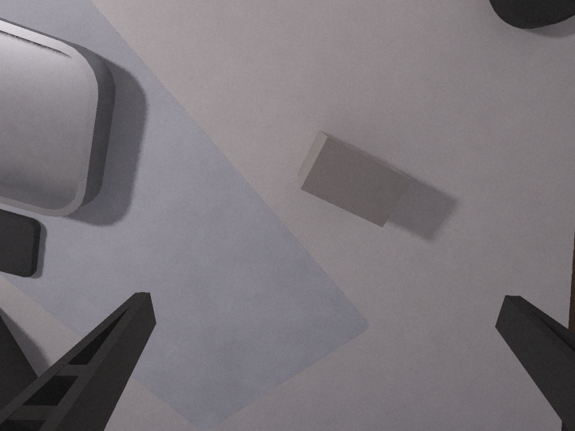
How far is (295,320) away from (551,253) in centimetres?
29.3

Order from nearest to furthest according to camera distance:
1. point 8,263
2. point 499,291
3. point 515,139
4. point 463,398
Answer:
point 515,139, point 8,263, point 499,291, point 463,398

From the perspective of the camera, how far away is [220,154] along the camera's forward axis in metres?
0.318

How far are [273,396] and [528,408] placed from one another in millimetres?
343

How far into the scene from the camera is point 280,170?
0.325 m

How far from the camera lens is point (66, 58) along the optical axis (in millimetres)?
283

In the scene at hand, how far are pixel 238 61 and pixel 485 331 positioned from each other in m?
0.408

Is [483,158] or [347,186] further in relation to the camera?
[483,158]

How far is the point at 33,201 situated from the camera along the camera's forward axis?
30.4 centimetres

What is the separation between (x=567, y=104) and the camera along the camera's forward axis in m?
0.312

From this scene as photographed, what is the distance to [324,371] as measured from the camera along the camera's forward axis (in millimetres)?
416

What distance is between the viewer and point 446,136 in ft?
1.045

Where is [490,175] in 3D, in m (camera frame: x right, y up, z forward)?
(0.203, 0.040, 0.333)

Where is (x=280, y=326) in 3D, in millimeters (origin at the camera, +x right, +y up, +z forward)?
(-8, -130, 390)

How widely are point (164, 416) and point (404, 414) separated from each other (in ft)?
1.040

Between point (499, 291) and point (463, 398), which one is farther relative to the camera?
point (463, 398)

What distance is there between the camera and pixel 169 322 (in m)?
0.383
